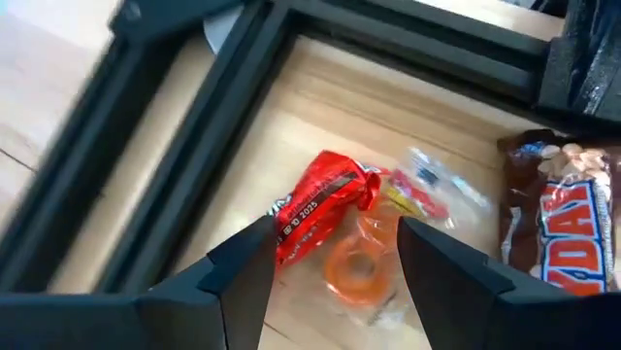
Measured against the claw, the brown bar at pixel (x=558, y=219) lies right.
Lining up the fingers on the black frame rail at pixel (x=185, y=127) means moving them 6.2 cm left and 3.1 cm up.
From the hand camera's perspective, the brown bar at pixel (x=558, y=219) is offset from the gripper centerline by 0.9 cm up.
